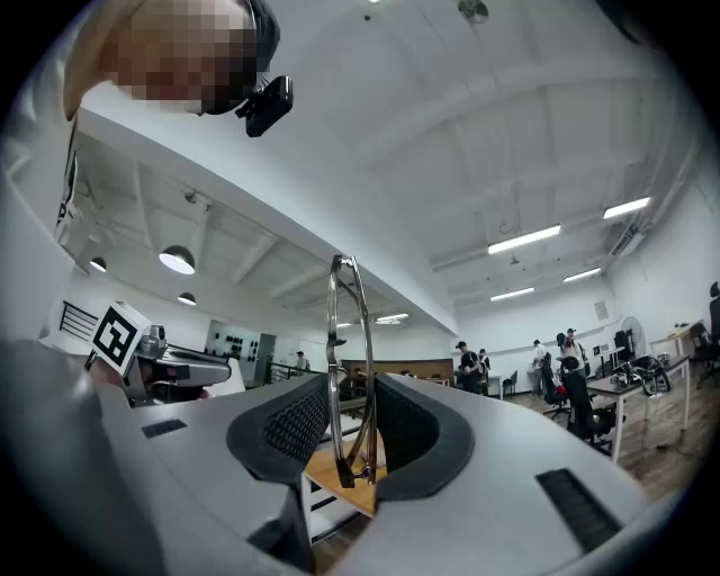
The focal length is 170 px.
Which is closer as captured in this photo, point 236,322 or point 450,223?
point 450,223

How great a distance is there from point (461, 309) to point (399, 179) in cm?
456.7

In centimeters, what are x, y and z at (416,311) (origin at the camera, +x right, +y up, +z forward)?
(90.7, -41.5, 269.5)

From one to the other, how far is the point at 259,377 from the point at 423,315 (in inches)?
233.01

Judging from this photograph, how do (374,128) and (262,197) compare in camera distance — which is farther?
(374,128)

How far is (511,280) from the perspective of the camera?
3881 millimetres

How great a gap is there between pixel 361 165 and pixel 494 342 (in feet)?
18.014

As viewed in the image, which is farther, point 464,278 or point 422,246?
point 464,278

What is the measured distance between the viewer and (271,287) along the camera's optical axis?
5.269 m

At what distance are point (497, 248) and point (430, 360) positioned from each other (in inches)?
173.12

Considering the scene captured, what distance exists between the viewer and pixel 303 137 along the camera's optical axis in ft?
4.464

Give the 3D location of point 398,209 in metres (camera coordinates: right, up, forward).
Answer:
(0.618, 1.259, 2.645)

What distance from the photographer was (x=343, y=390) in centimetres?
336.5

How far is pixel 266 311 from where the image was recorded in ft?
18.213

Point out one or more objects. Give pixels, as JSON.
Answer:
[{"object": "glasses", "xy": [349, 370]}]

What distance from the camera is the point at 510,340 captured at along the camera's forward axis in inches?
150.63

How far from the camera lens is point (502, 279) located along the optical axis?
12.908 feet

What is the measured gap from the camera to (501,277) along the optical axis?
152.49 inches
